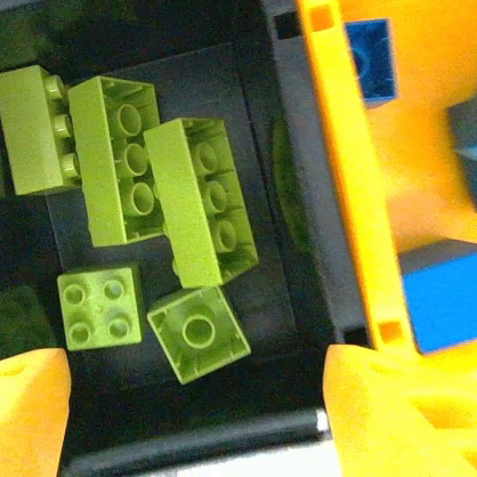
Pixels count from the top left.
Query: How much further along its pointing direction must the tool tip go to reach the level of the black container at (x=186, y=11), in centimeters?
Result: It's 10.6 cm.
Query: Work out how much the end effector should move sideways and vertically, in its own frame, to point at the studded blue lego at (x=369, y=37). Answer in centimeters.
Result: In the gripper's own frame, pointing the fingers straight at the studded blue lego at (x=369, y=37) calls for a shift of 7.1 cm right and 5.5 cm up.
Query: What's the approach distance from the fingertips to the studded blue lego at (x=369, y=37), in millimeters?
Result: 124 mm.
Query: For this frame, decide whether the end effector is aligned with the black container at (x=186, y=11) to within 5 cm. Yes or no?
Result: No.
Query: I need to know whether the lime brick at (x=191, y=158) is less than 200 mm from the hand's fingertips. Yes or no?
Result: Yes.
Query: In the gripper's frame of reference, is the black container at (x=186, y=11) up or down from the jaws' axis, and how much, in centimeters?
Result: The up/down move of the end effector in its own frame that lines it up with the black container at (x=186, y=11) is 6.5 cm up.
